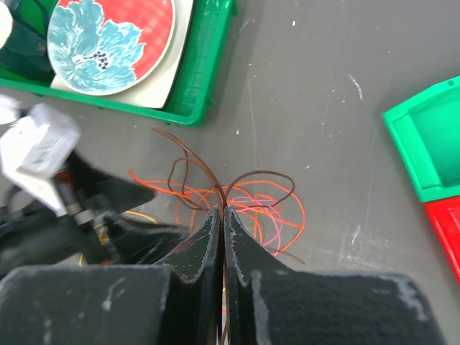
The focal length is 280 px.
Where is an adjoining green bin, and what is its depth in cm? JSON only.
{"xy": [424, 125], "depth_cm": 37.2}
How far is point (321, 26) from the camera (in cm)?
41.6
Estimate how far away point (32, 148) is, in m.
0.184
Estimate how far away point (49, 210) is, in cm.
23.5
